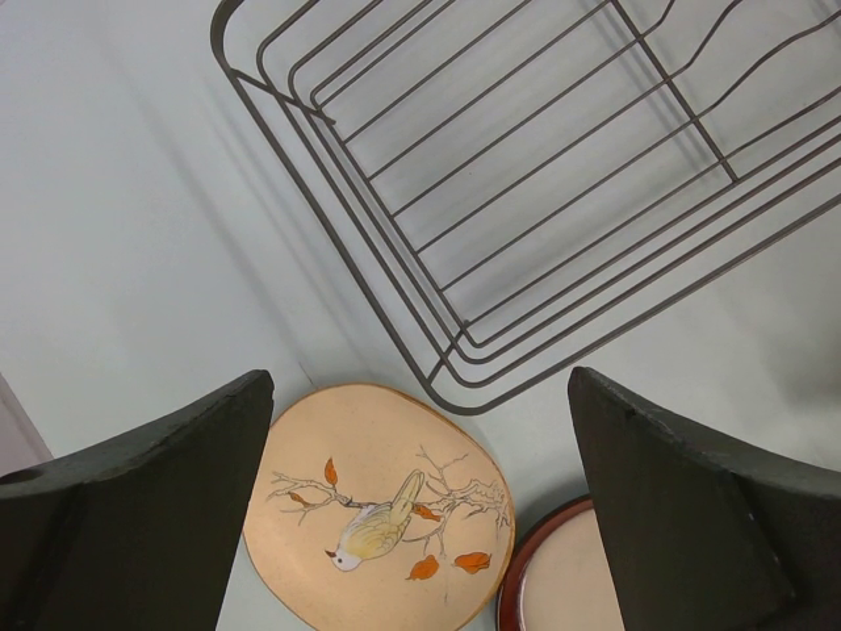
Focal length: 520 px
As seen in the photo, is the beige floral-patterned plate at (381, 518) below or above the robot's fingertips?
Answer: Below
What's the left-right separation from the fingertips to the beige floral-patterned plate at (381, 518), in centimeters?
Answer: Left by 3.1 cm
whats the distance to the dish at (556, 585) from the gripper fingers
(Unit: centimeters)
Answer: Approximately 29.8 cm
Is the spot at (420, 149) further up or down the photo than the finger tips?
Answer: Up
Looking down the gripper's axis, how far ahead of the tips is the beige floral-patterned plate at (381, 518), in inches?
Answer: Approximately 2.0 in
